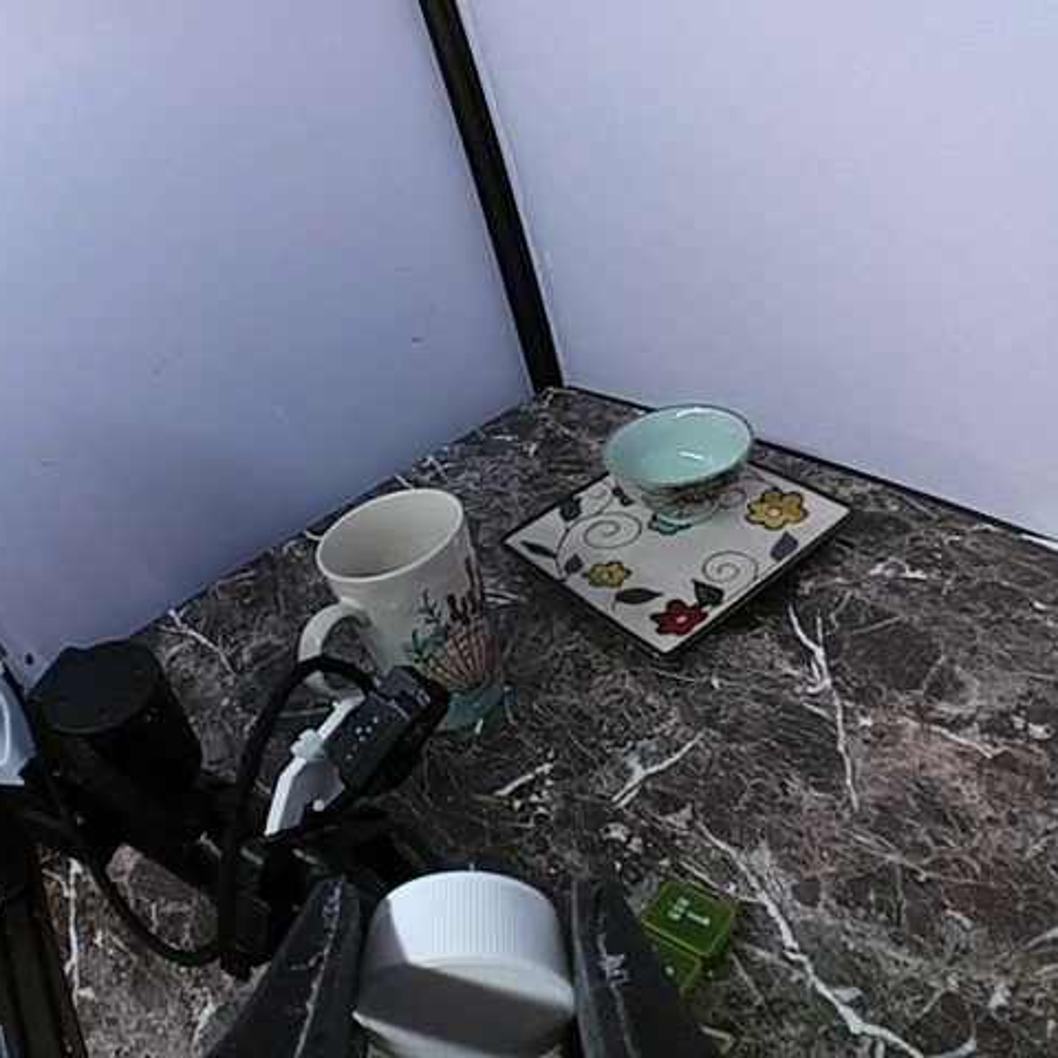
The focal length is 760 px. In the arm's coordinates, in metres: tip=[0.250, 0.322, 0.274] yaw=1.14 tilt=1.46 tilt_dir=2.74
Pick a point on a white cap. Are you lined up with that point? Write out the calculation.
White cap: at (466, 975)
Going straight down, the gripper lands at: (465, 914)
Offset right in the picture ≈ 0.004 m
Offset up in the picture ≈ -0.015 m
Picture right, in the arm's axes = (cos(yaw), sin(yaw)) = (cos(1.14), sin(1.14)) = (0.418, 0.909)
Picture up, in the arm's axes = (-sin(yaw), cos(yaw)) = (-0.909, 0.418)
Move = offset right * picture right + offset up * picture up = 0.004 * (0.418, 0.909) + (-0.015) * (-0.909, 0.418) = (0.015, -0.003) m
New position = tip + move = (0.250, 0.322) + (0.015, -0.003) = (0.265, 0.319) m
Distance to move = sqrt(0.015^2 + (-0.003)^2) = 0.015 m
Lined up (within 0.02 m)? 0.015 < 0.02, so yes
